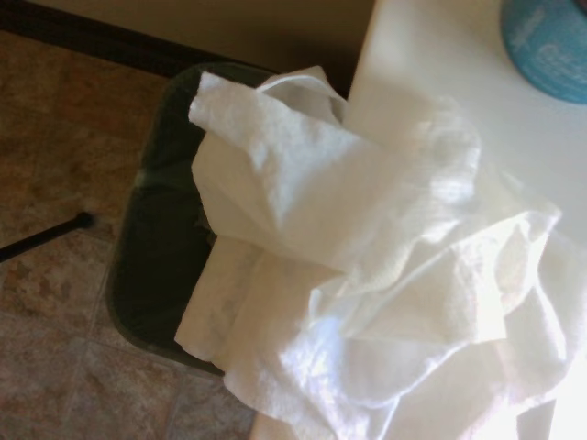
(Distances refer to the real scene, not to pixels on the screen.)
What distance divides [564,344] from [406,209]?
8.2 cm

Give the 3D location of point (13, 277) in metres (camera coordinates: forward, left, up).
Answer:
(1.129, 0.586, -0.110)

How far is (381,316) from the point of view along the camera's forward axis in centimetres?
18.1

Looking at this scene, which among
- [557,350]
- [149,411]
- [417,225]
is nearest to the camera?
[417,225]

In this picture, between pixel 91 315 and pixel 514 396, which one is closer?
pixel 514 396

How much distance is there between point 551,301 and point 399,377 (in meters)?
0.064

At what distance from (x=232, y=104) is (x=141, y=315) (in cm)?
59.5

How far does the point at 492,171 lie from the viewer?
201 mm

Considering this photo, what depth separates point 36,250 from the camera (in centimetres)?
112.4

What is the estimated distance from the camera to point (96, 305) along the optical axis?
43.67 inches

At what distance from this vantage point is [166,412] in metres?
1.094

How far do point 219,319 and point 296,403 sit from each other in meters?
0.050

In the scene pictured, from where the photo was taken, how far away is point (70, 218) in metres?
1.115

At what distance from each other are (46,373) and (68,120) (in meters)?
0.514

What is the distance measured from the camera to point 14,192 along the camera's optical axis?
113.0cm

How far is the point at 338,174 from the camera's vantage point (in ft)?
0.584

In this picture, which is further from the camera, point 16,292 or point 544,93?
point 16,292

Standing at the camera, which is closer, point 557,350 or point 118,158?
point 557,350

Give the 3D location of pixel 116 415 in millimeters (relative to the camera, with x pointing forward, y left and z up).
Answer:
(1106, 368, -384)

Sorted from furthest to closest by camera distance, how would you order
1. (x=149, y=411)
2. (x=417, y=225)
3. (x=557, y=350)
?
(x=149, y=411) > (x=557, y=350) > (x=417, y=225)

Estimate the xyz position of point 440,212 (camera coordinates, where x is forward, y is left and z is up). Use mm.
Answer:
(167, -42, 3)

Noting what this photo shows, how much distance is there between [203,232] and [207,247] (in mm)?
45

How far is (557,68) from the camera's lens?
7.44 inches
